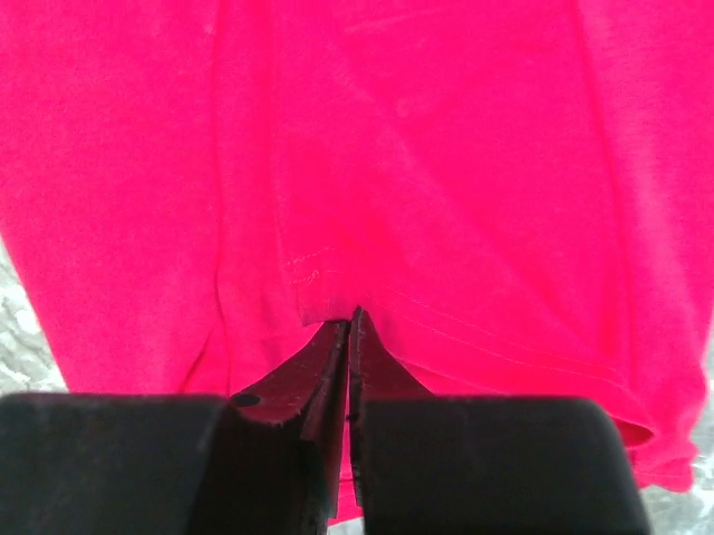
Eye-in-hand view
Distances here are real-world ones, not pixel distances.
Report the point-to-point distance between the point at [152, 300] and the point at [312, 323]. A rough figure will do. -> ~6 centimeters.
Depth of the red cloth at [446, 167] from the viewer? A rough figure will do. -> ~15 centimeters.
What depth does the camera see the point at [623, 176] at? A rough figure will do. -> ~16 centimeters.
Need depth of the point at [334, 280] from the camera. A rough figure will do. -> ~16 centimeters.
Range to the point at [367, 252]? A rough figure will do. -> ~15 centimeters.
